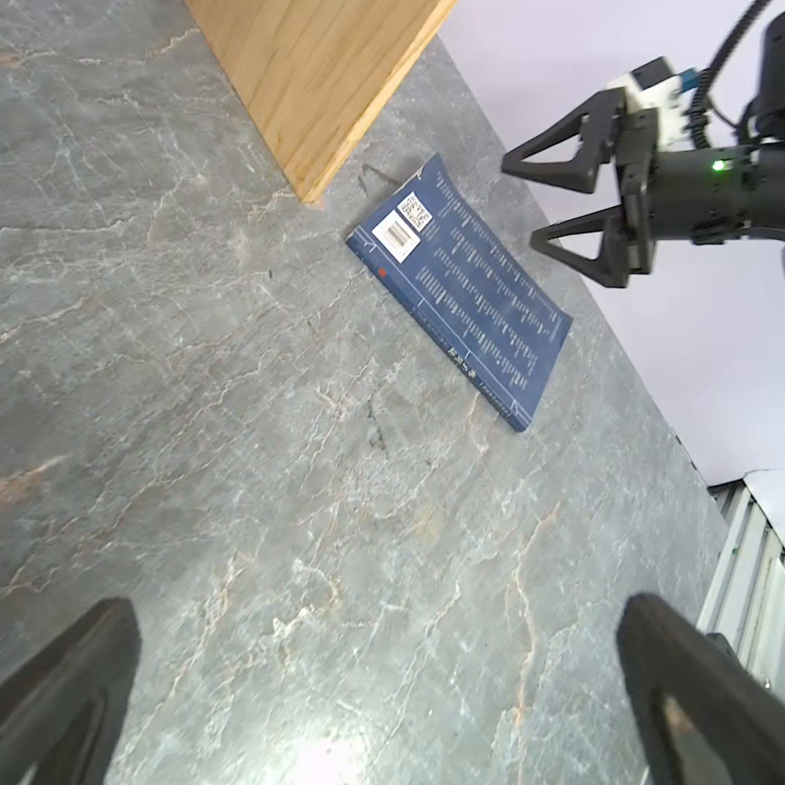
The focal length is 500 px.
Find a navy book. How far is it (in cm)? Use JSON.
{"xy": [426, 244], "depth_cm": 38.2}
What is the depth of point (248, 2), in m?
0.314
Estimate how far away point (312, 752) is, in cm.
20.7
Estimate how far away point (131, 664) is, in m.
0.094
